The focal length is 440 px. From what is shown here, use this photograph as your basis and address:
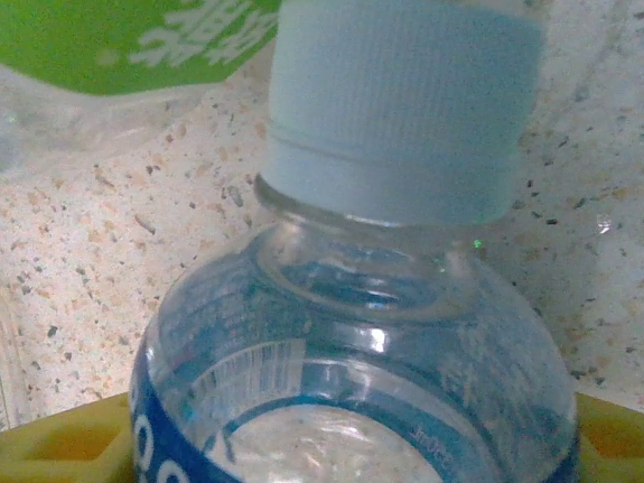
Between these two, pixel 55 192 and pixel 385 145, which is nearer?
pixel 385 145

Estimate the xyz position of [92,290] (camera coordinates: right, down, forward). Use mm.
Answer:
(-63, 14, 121)

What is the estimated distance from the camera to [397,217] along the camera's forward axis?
7.8 centimetres

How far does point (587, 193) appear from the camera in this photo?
79mm

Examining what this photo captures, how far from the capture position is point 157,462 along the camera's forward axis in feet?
0.203

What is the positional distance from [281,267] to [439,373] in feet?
0.111

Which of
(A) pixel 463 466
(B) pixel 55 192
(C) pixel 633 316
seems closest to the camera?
(A) pixel 463 466

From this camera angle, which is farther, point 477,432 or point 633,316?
point 633,316

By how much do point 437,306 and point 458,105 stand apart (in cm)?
3.4

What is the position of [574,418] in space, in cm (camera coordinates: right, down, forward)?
(4.1, 2.9, 7.1)

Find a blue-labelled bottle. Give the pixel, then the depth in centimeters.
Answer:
(351, 378), 6.5 centimeters

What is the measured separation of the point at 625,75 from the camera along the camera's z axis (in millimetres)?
70

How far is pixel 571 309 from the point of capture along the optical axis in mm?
88

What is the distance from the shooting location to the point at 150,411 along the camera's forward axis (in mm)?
67

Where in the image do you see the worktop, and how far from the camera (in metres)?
[609, 186], 0.077 metres

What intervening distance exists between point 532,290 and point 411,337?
0.035m

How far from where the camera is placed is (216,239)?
104 mm

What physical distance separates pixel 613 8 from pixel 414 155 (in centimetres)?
3.8

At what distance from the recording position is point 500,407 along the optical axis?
0.218ft
